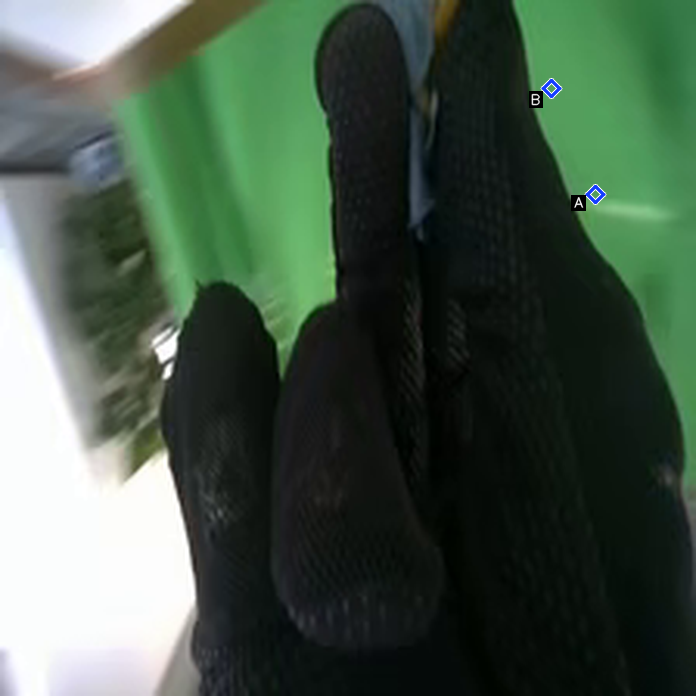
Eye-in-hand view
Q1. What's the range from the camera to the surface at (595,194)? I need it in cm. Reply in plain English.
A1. I'd say 114.3 cm.

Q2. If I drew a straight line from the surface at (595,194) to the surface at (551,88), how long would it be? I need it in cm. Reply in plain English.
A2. 25.8 cm or so.

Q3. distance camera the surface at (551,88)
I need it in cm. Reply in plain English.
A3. I'd say 106.9 cm.

